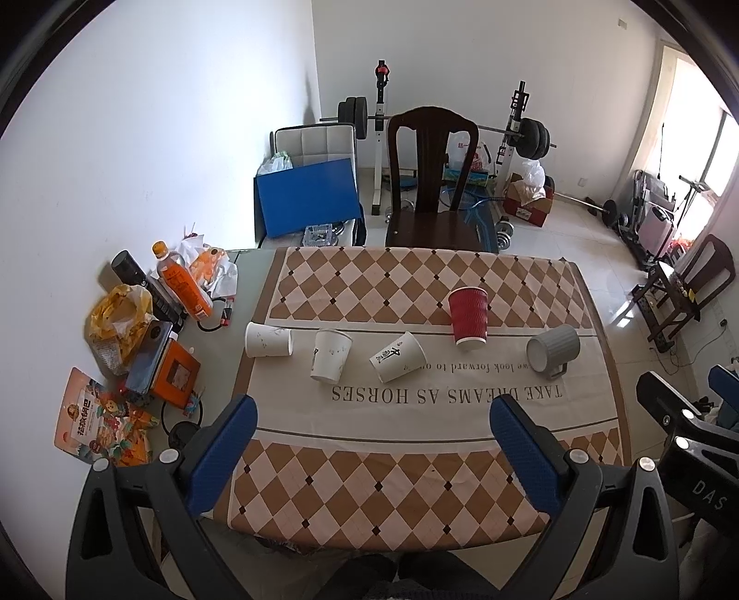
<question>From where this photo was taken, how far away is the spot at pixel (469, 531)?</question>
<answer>Depth: 0.366 m.</answer>
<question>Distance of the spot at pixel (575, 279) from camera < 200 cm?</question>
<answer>yes</answer>
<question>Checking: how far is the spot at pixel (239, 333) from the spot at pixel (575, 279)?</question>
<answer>approx 0.939 m</answer>
